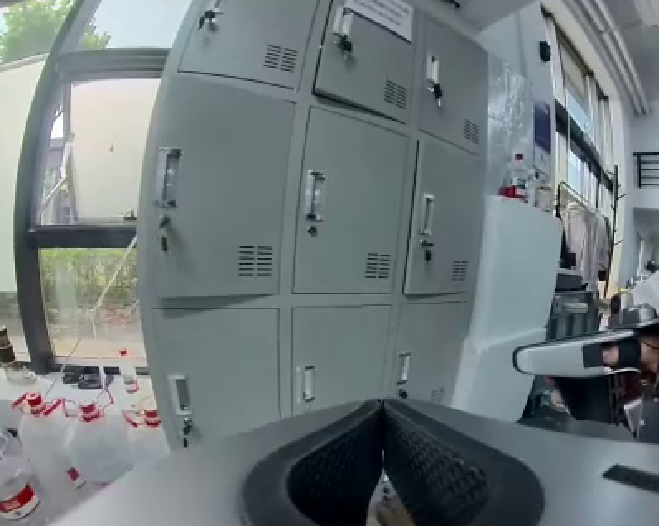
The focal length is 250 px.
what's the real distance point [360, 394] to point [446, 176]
679 mm
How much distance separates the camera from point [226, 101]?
455 mm
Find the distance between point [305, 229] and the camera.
554 mm
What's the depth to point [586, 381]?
137 mm
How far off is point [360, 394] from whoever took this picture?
645 mm
